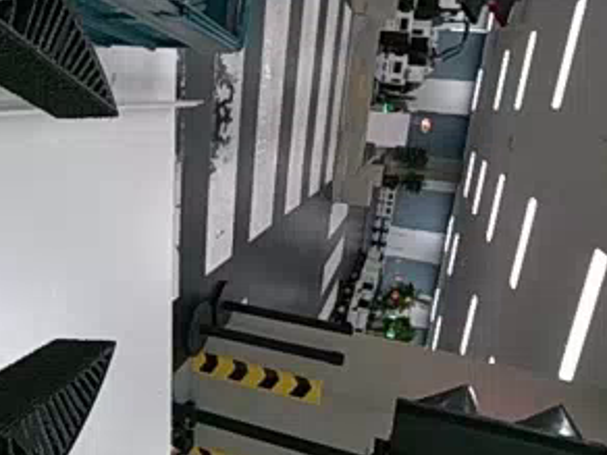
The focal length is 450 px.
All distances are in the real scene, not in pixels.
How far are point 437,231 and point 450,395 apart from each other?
12.464 metres

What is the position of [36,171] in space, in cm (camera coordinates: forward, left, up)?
(40.5, 25.0, 5.3)

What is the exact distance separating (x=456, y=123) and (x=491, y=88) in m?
2.295

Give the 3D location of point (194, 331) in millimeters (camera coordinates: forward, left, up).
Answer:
(2562, 630, -600)

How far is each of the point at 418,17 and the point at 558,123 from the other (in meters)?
4.491

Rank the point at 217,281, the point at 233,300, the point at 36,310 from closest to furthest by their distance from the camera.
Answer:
1. the point at 36,310
2. the point at 217,281
3. the point at 233,300

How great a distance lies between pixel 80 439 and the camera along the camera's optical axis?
0.533 m

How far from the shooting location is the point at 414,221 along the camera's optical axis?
13.979 m

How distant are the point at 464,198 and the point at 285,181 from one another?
909.3cm

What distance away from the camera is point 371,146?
30.000 feet

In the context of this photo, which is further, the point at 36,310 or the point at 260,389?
the point at 260,389

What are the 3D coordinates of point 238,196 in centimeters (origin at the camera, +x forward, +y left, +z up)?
(298.0, 43.7, 20.7)

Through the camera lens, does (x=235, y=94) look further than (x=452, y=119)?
No

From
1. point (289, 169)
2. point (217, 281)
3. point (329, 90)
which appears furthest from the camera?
point (329, 90)

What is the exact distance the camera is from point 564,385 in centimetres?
286.5

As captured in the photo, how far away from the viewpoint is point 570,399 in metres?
2.719

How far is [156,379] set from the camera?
2.294ft

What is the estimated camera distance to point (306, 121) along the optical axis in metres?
4.492

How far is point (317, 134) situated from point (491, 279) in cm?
436.5

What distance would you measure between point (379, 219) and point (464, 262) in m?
4.208

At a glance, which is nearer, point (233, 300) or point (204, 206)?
point (204, 206)

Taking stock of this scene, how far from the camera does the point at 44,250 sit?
43.1cm

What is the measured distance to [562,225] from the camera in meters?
4.886
